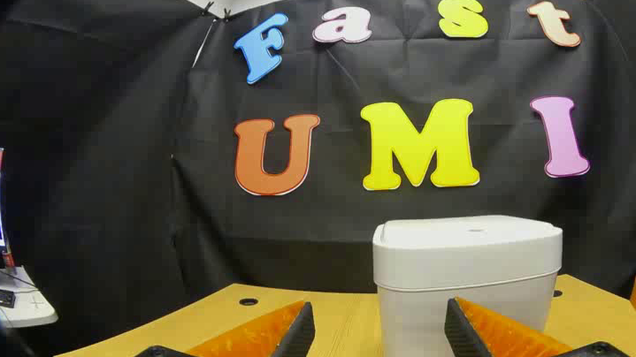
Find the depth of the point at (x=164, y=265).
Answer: About 0.781 m.
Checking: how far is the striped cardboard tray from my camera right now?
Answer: Not in the image.
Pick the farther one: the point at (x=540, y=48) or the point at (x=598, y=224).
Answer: The point at (x=540, y=48).
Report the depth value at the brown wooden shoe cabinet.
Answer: Can't see any brown wooden shoe cabinet.
